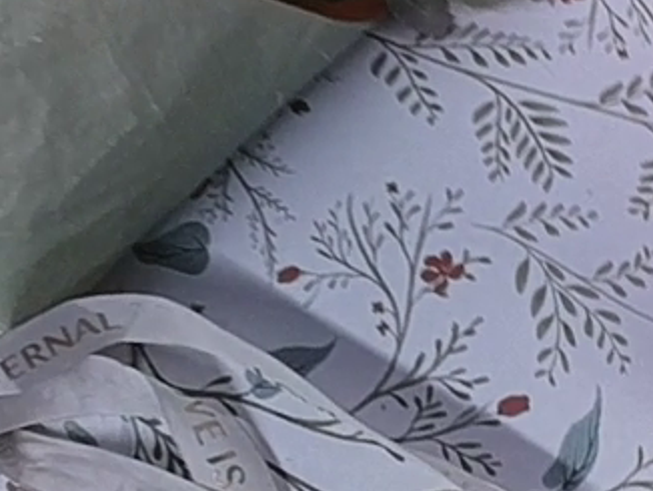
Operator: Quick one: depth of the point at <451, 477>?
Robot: 7.6 inches
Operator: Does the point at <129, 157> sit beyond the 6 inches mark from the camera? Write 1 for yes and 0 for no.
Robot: 1
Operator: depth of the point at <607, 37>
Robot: 8.5 inches
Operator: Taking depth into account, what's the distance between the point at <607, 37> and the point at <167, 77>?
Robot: 5.8 inches
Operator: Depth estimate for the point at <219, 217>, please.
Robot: 9.5 inches
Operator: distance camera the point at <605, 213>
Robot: 7.9 inches
